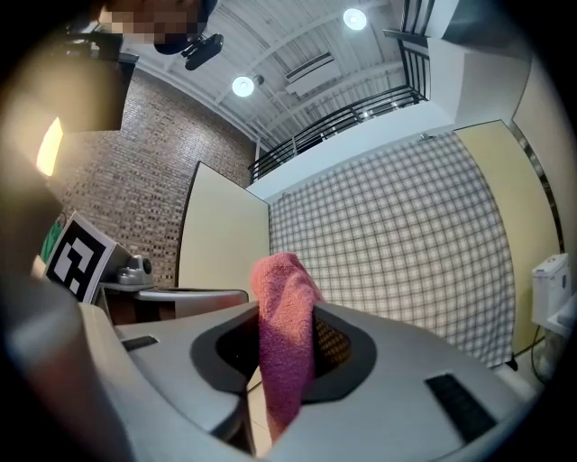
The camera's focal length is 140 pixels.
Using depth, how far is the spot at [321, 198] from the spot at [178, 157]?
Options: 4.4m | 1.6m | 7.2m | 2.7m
2.7m
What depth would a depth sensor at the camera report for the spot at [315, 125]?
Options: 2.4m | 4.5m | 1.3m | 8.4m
2.4m
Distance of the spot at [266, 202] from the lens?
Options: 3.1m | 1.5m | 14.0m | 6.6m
1.5m
